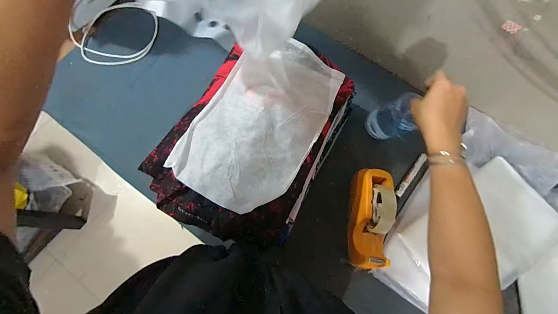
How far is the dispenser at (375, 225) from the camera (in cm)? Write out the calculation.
Endpoints: (376, 168), (368, 270)
Actual span ≈ 20.0 cm
Span in the image = √((376 − 368)² + (270 − 168)²) = 102 px
Focal length ≈ 270 px
Depth = focal length × actual span / span in the image = 270 × 20.0 / 102 = 52.9 cm
